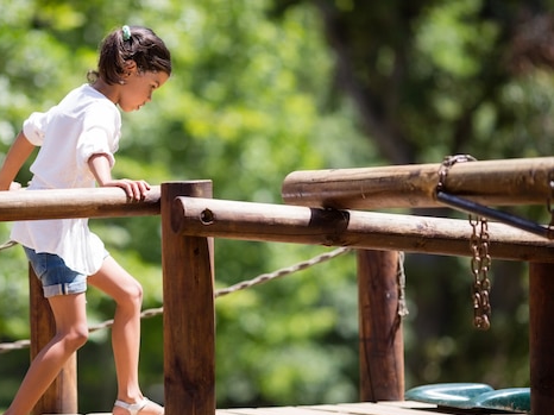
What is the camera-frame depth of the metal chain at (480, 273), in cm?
742.2
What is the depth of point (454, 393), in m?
9.602
